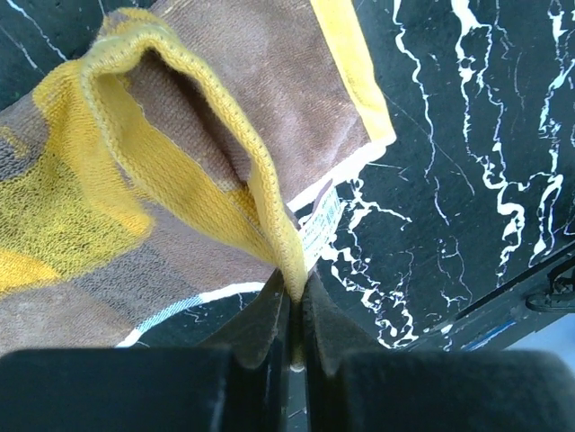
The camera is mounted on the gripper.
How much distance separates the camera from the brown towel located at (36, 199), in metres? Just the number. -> 0.180
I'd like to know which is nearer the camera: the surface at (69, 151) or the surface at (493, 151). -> surface at (69, 151)
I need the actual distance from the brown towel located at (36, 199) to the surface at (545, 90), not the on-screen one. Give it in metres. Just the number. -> 0.309
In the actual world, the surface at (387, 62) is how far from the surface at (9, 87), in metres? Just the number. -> 0.177
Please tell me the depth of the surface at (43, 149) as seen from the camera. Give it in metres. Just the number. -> 0.169
